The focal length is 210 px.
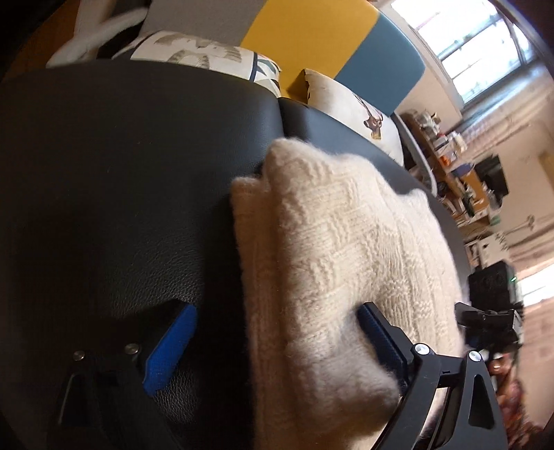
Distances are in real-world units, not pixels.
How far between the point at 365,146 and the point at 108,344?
436 millimetres

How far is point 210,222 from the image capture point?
153 millimetres

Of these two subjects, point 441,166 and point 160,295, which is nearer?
point 160,295

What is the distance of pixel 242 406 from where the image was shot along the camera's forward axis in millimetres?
110

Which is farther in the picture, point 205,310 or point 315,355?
point 205,310

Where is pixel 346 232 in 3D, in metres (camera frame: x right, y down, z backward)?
(0.045, -0.005, -0.130)

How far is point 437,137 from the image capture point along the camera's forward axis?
101.8 cm

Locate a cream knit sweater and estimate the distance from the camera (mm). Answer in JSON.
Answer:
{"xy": [339, 249], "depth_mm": 123}

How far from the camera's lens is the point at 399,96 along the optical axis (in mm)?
729

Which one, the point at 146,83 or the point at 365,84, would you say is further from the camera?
the point at 365,84

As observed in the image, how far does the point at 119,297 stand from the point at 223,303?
0.233 feet

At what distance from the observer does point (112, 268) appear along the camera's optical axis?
10.8 centimetres

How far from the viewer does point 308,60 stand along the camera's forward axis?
576mm

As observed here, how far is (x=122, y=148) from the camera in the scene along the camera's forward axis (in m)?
0.134

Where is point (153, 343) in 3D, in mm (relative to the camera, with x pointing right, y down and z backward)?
(-52, 44, -72)

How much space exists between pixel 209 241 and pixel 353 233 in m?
0.100

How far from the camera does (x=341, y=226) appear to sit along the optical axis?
129 millimetres

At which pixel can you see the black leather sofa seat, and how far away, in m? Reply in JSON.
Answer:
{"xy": [121, 173], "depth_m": 0.129}

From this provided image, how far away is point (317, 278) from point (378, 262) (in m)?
0.055
